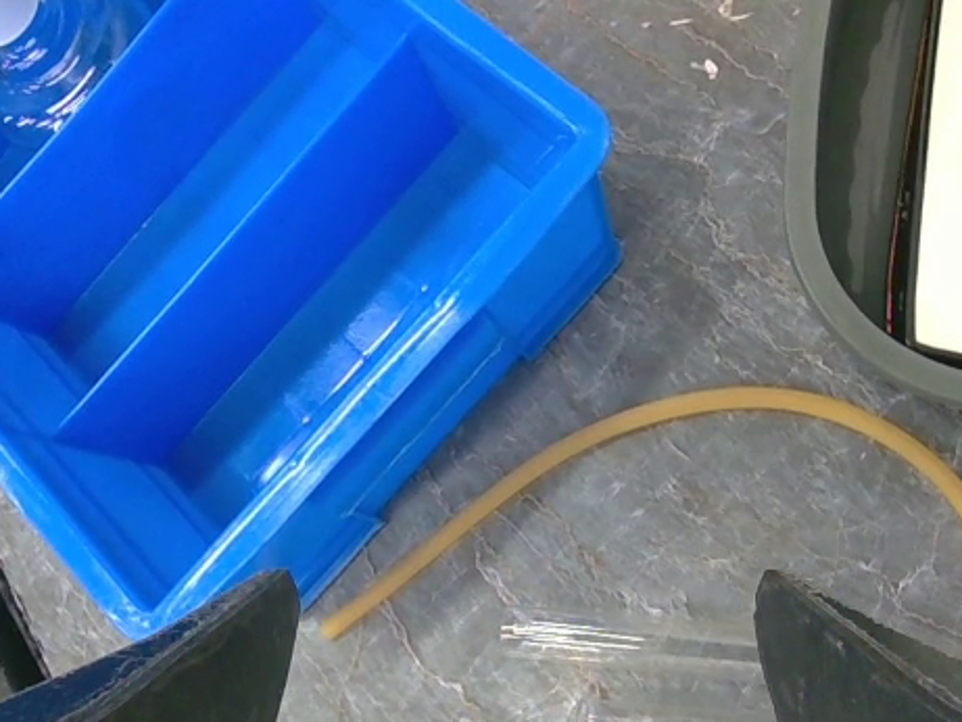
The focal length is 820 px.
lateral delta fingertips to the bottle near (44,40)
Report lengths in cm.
left by 17.0 cm
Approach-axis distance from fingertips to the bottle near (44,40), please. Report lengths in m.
about 0.226 m
